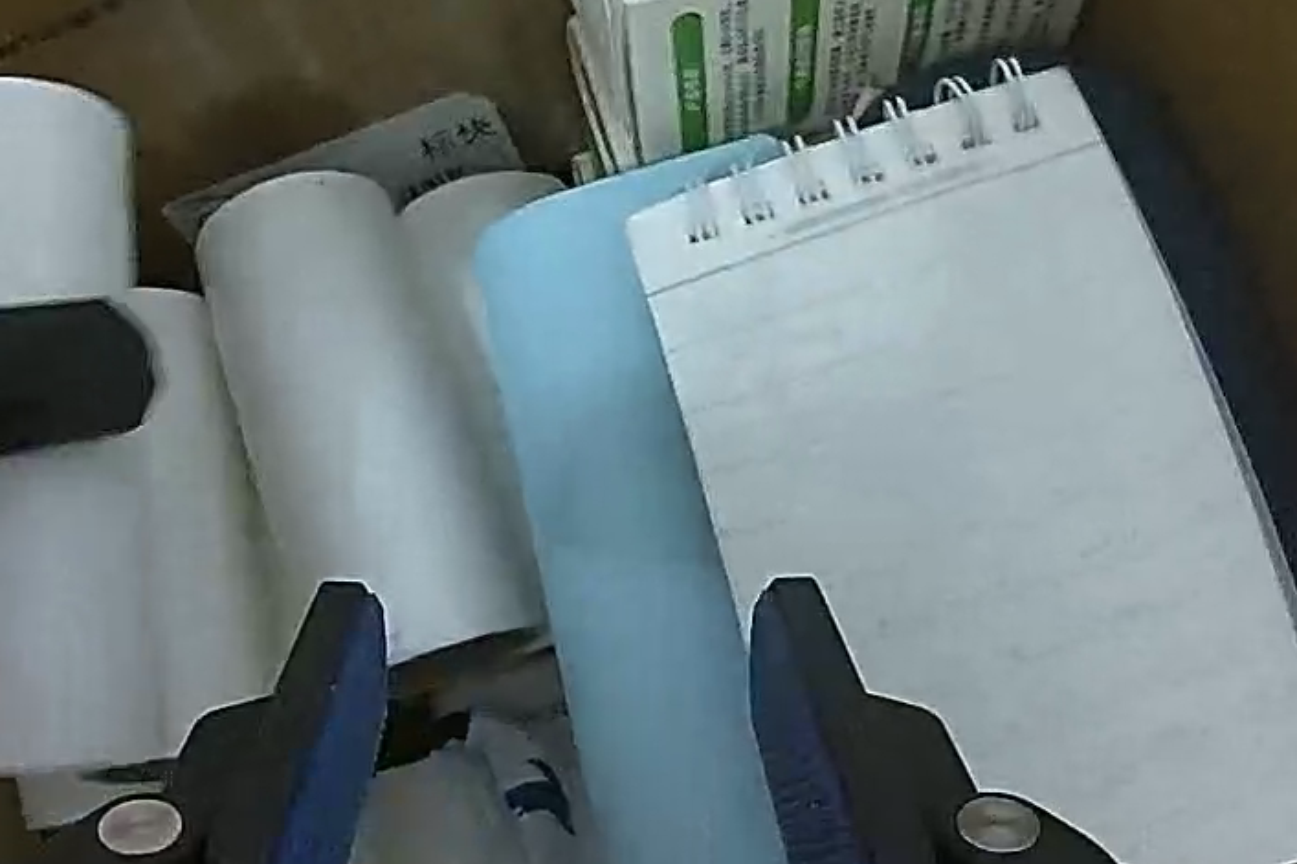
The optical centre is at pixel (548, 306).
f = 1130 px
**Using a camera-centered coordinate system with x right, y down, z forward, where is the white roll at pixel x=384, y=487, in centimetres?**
-3.1, 3.3, 20.6

